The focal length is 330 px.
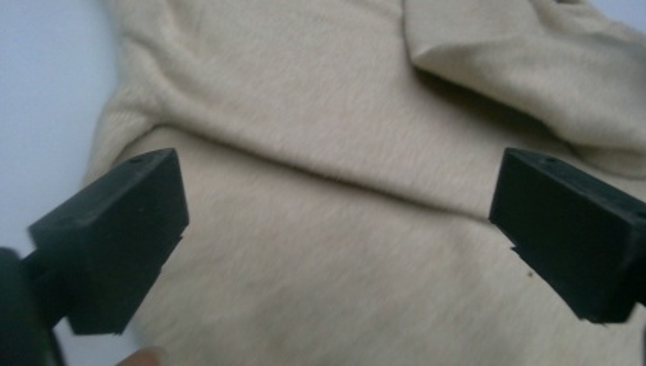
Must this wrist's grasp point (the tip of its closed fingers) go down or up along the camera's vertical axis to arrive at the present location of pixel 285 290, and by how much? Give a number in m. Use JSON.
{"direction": "down", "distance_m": 0.046}

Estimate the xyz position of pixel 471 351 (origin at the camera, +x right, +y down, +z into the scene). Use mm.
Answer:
(54, 62, 121)

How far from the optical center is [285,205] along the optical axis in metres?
0.151

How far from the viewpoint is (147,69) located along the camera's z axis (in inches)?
6.79

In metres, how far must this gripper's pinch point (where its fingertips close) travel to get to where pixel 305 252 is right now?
0.046

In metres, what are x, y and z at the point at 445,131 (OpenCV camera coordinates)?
(0.071, -0.030, 0.193)

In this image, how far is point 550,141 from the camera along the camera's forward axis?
7.82 inches

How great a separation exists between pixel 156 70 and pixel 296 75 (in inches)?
3.16

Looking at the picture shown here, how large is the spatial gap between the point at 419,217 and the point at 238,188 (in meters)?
0.085

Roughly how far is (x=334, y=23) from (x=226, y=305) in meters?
0.228

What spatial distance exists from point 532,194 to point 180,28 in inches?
9.07

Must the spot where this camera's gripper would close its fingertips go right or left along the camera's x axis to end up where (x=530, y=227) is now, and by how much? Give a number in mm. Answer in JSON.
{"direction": "right", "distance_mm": 41}

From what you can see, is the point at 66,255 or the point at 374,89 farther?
the point at 374,89

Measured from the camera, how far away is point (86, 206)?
0.203ft

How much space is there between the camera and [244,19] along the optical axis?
9.67 inches

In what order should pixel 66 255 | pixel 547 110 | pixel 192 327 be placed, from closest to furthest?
pixel 66 255
pixel 192 327
pixel 547 110

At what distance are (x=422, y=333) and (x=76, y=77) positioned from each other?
22.9 cm

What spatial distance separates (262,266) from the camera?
0.132 meters

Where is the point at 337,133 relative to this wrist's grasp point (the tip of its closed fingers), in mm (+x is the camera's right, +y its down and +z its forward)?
(3, -22, 72)

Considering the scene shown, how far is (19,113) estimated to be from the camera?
0.558ft

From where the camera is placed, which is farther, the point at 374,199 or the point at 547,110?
the point at 547,110

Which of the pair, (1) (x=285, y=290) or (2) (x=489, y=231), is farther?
(2) (x=489, y=231)

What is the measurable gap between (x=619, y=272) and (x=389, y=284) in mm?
85

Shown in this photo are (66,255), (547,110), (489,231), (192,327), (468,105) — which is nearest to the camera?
(66,255)

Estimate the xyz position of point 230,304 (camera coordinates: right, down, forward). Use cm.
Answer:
(-3.4, 4.4, 12.1)

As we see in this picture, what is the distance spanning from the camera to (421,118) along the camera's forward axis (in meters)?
0.198

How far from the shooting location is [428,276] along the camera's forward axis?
0.451 ft
